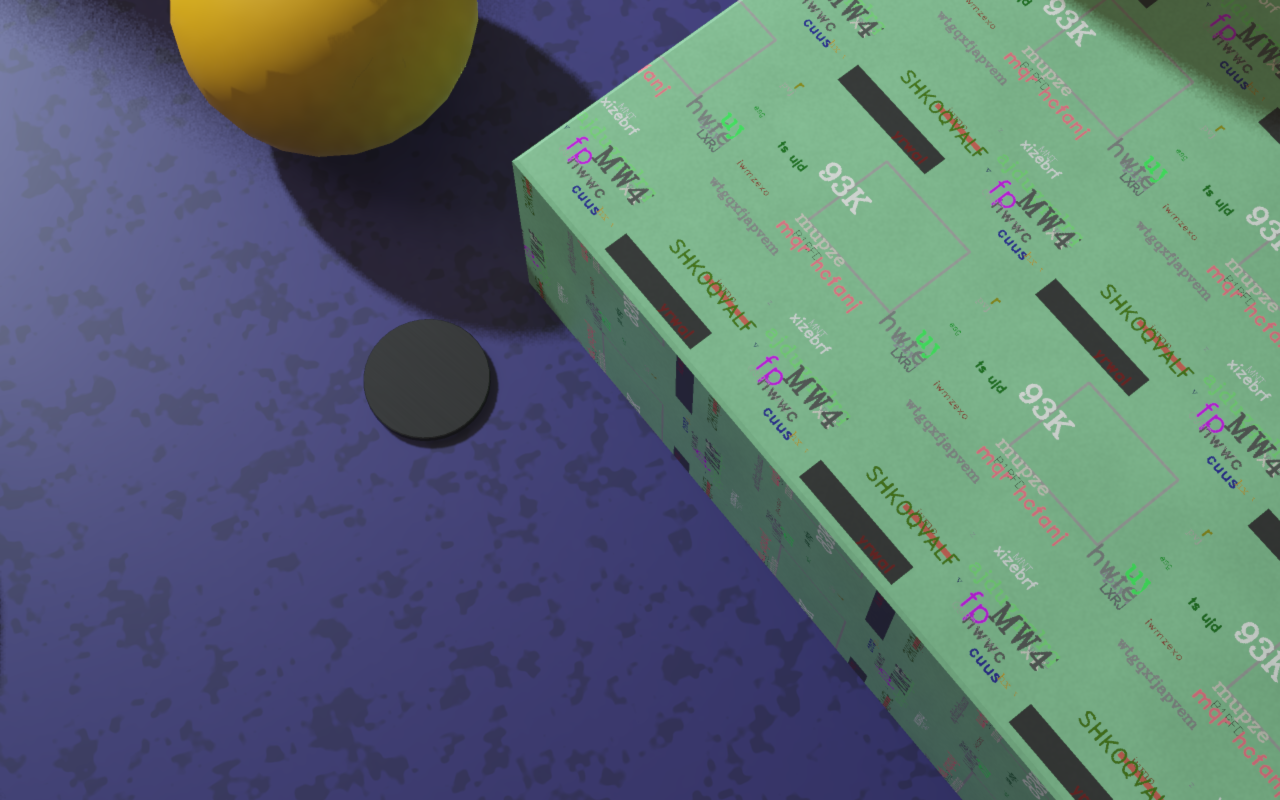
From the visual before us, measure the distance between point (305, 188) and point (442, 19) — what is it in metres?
0.054

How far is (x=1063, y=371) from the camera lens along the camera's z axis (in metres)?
0.371

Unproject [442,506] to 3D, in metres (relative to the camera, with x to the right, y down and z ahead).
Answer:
(-0.038, 0.021, 0.424)

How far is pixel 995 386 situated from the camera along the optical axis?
370 mm

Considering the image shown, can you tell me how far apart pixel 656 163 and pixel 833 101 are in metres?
0.034

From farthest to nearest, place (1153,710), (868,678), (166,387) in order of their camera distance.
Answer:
(166,387), (868,678), (1153,710)

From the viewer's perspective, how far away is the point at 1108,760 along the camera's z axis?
1.146 ft

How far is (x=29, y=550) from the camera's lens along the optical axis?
1.385 feet

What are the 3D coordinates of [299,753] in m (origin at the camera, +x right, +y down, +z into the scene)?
(-0.064, 0.066, 0.409)

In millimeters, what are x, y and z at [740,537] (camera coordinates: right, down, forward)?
(19, 27, 422)

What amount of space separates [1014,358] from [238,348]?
6.21 inches

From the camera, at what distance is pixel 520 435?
42.9cm

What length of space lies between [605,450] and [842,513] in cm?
7.7

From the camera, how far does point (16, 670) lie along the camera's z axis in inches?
16.31

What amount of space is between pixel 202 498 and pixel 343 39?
0.308ft

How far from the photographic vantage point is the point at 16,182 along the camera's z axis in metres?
0.448

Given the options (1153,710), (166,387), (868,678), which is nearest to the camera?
(1153,710)

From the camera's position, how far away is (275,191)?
1.466ft

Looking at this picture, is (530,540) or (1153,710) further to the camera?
(530,540)

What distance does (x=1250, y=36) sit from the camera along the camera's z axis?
392 mm

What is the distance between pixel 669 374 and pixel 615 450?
0.044 m

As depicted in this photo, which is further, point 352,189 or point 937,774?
point 352,189
